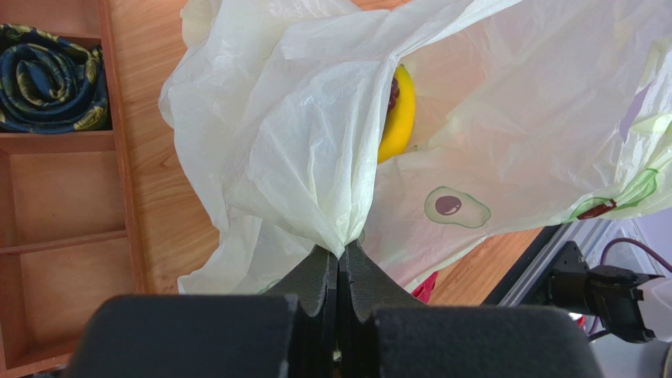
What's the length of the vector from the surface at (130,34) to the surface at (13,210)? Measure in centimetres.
About 19.6 centimetres, straight-line.
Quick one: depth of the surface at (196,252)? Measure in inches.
I'd estimate 13.3 inches.
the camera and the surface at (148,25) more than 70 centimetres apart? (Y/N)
N
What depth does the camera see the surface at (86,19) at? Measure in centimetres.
That's 32.5 centimetres.
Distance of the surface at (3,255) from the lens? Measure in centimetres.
About 25.1 centimetres from the camera.
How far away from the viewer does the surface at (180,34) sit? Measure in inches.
I'd estimate 14.3 inches.
